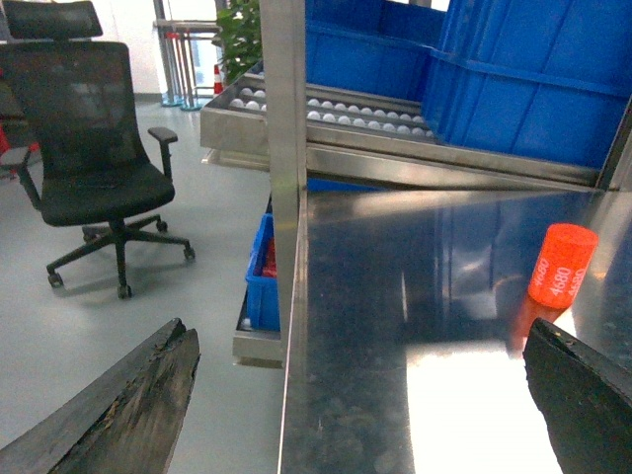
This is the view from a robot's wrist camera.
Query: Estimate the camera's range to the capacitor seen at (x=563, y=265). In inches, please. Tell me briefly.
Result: The capacitor seen at (x=563, y=265) appears at a camera distance of 16.2 in.
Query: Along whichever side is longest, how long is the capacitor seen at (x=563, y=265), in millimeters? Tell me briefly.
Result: The longest measurement of the capacitor seen at (x=563, y=265) is around 93 mm.
